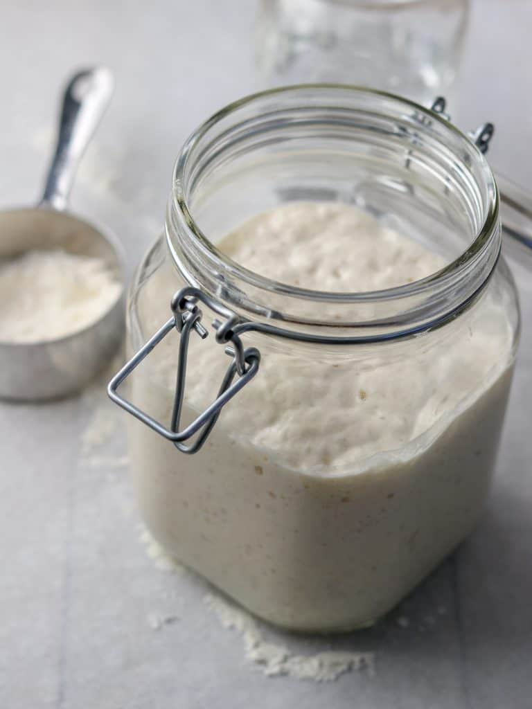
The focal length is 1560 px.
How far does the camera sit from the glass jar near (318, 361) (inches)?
17.8 inches.
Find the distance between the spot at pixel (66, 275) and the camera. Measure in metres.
0.615 metres.
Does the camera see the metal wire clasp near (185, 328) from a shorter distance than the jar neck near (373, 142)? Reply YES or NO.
YES.
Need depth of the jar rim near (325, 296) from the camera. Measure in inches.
16.6 inches.
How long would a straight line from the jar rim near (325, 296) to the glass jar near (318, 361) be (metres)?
0.034 metres.
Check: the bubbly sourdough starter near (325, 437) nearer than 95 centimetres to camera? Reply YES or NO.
YES.
